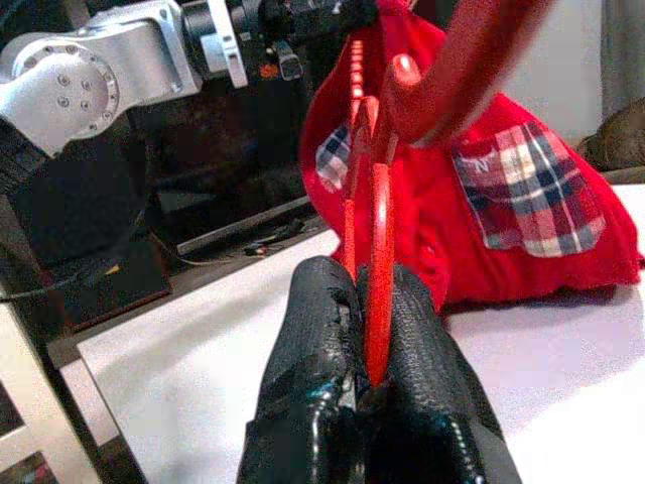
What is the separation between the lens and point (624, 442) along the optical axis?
21.1 centimetres

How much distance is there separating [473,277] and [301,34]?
0.759 feet

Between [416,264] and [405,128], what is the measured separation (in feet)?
0.909

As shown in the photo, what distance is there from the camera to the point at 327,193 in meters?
0.337

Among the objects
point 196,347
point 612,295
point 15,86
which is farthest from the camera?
point 196,347

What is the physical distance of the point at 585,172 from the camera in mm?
292

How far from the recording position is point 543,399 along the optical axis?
0.249m

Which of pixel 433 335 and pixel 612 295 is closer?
pixel 433 335

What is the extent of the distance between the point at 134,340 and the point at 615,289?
52.9cm

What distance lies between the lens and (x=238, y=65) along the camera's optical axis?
28.9 cm

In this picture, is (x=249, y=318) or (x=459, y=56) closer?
(x=459, y=56)

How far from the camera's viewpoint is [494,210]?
1.016 feet

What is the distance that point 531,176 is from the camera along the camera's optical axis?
28.5 centimetres

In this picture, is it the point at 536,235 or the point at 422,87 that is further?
the point at 536,235

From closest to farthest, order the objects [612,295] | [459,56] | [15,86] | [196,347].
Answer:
[459,56]
[15,86]
[612,295]
[196,347]

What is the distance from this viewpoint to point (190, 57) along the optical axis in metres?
0.283

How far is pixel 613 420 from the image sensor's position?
0.733 feet

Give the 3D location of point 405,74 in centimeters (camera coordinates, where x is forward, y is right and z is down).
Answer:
(6.8, 1.4, -2.7)

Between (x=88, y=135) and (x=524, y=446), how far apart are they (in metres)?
0.321

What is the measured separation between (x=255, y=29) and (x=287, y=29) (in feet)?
0.073

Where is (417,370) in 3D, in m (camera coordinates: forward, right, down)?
(0.060, 0.014, 0.019)

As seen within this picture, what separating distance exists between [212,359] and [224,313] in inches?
4.57

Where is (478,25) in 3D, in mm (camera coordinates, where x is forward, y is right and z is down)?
(60, 22, -31)
